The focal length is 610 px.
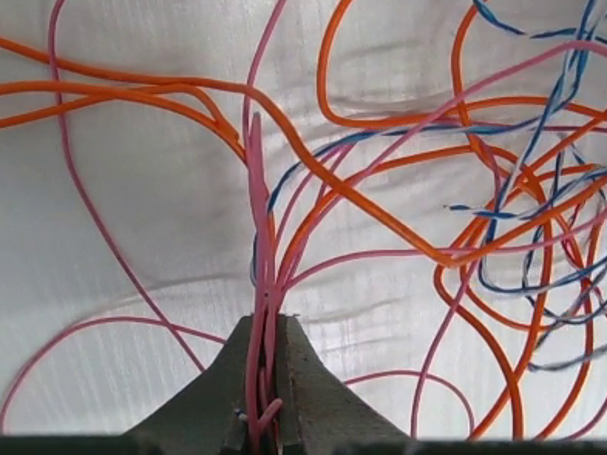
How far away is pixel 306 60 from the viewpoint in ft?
0.459

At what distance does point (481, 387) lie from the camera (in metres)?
0.204

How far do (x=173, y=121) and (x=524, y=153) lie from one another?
0.091 m

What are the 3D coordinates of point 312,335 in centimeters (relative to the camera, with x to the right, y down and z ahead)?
(0.1, 3.2, 17.4)

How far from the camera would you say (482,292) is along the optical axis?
18.2 centimetres

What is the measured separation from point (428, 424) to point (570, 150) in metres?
0.103

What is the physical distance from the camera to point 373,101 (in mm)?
147

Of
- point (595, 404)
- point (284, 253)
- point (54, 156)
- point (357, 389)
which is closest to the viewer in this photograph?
point (54, 156)

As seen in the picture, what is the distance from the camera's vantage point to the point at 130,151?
14.1 centimetres

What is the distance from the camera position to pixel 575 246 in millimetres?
182

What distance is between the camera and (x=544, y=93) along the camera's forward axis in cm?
15.5

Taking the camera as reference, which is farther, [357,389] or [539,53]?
[357,389]

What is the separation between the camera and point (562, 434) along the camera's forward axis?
0.769 feet

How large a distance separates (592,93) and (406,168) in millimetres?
52

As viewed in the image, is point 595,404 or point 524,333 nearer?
point 524,333

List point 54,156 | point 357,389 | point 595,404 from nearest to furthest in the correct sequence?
point 54,156 < point 357,389 < point 595,404

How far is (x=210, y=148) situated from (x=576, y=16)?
93mm

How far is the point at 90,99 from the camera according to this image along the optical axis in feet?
0.438

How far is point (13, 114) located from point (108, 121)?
21 millimetres

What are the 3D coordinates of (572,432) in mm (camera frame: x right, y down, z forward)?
(104, 80, 235)

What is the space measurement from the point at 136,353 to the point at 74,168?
0.188 feet

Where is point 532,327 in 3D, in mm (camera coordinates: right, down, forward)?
(67, 30, 183)

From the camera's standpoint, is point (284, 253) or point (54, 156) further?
point (284, 253)
